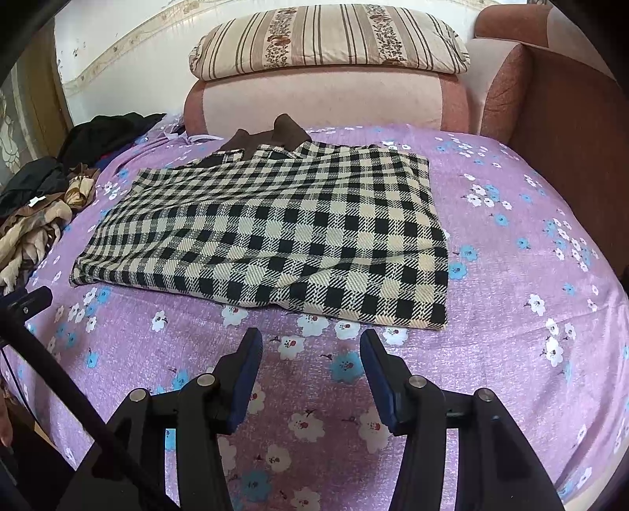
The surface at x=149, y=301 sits 7.8 inches from the camera.
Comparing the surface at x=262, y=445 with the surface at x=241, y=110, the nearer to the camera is the surface at x=262, y=445.
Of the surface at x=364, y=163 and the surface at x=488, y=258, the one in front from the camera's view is the surface at x=488, y=258.
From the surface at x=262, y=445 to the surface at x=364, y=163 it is 12.2 inches.
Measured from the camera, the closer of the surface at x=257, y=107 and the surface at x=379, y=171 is the surface at x=379, y=171.
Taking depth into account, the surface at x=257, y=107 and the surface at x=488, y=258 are 23.2 inches apart.
